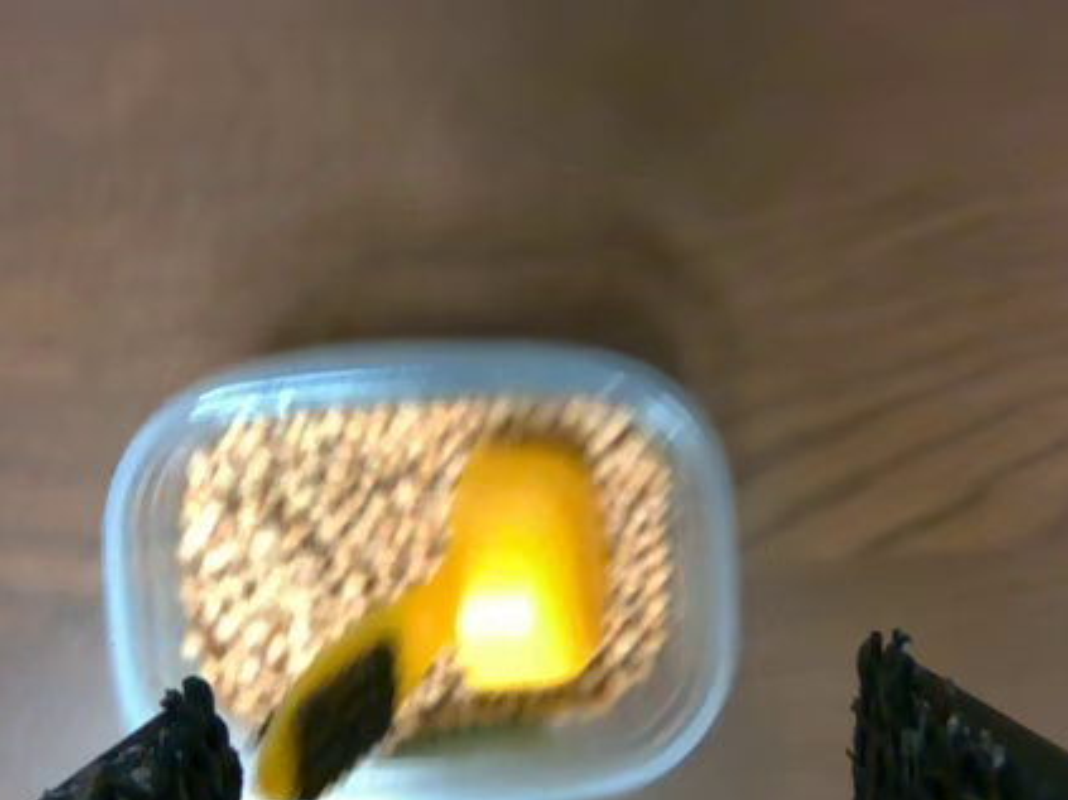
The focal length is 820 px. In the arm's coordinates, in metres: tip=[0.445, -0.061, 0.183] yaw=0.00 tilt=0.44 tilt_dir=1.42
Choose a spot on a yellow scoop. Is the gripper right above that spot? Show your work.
Yellow scoop: pixel (508, 604)
Going straight down, the gripper lands at: (484, 589)
Error right in the image ≈ 0.007 m
Error up in the image ≈ -0.004 m
Image right, in the arm's axes = (cos(yaw), sin(yaw)) = (cos(0.00), sin(0.00)) = (1.000, 0.000)
Image up, in the arm's axes = (-sin(yaw), cos(yaw)) = (0.000, 1.000)
Move = error right × image right + error up × image up = 0.007 × (1.000, 0.000) + (-0.004) × (0.000, 1.000) = (0.007, -0.004) m
Goal = tip + move = (0.445, -0.061) + (0.007, -0.004) = (0.452, -0.065) m
Length of the move = √(0.007² + (-0.004)²) = 0.008 m
Lined up (within 0.02 m)? 0.008 < 0.02, so yes
